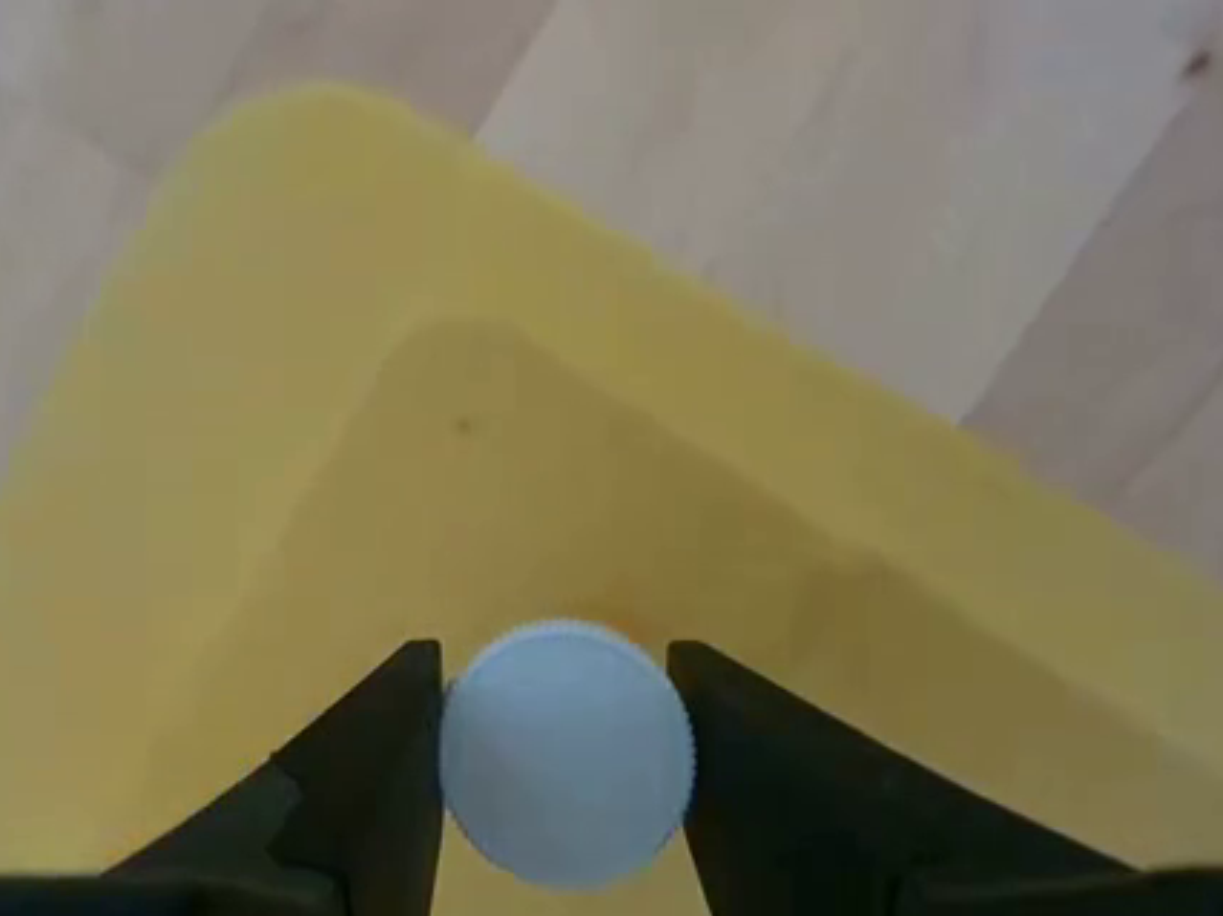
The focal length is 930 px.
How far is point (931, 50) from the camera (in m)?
0.145
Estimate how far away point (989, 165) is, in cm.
14.3
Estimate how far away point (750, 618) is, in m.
0.150
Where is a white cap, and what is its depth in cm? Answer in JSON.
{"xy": [567, 727], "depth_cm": 9.0}
